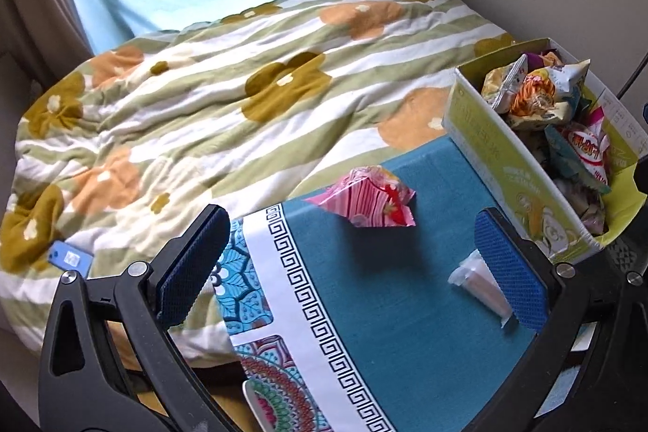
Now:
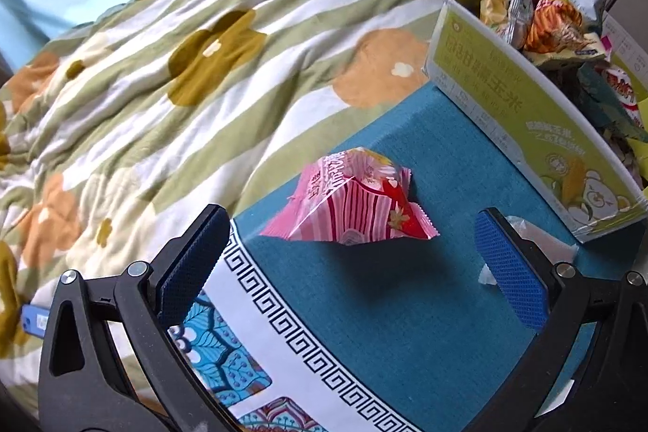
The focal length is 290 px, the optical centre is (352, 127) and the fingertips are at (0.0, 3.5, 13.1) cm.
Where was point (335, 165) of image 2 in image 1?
[359, 171]
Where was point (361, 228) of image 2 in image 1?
[366, 212]
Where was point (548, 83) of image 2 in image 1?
[515, 138]
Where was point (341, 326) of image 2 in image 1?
[337, 288]
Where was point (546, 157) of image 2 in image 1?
[516, 196]
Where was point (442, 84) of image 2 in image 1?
[453, 135]
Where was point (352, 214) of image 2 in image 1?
[363, 201]
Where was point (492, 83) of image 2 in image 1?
[482, 135]
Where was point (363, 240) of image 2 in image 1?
[367, 224]
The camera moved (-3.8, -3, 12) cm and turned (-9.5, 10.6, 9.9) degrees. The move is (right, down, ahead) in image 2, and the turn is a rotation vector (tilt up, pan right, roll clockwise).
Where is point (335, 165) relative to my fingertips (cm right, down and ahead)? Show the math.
Same point in image 1: (359, 171)
Lens distortion: small
Corrected for the turn = (359, 171) rotated by (9.5, -10.6, -9.9) degrees = (309, 126)
Disparity in y = 126 - 165 = -39 px
Pixels from centre = 126 - 127 = -1 px
Depth = (focal length * move down - pixels from centre * move ahead) / disparity = (290 * (-3) - (-1) * 12) / (-39) = (-870 - (-12)) / (-39) = -858 / (-39) = 22.0 cm
Right of the camera = (x - centre x) * depth / focal length = (335 - 352) * 22.0 / 290 = -1.3 cm
Down from the camera = (y - centre y) * depth / focal length = (165 - 127) * 22.0 / 290 = 2.9 cm
From the fingertips = (right, down, depth) - fingertips = (-1.3, 2.9, 22.0) - (0.0, 3.5, 13.1) = (-1.3, -0.6, 8.9) cm
Would the fingertips close on that exact spot? no
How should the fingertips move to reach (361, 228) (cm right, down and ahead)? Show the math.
Same point in image 1: (366, 212)
Lens distortion: small
Corrected for the turn = (366, 212) rotated by (9.5, -10.6, -9.9) degrees = (323, 163)
Disparity in y = 163 - 228 = -65 px
Pixels from centre = 163 - 127 = 36 px
Depth = (focal length * move down - pixels from centre * move ahead) / disparity = (290 * (-3) - 36 * 12) / (-65) = (-870 - 432) / (-65) = -1302 / (-65) = 20.0 cm
Right of the camera ≈ 0.6 cm
Down from the camera ≈ 7.3 cm
From the fingertips = (right, down, depth) - fingertips = (0.6, 7.3, 20.0) - (0.0, 3.5, 13.1) = (0.6, 3.8, 6.9) cm
Would the fingertips close on that exact spot? no
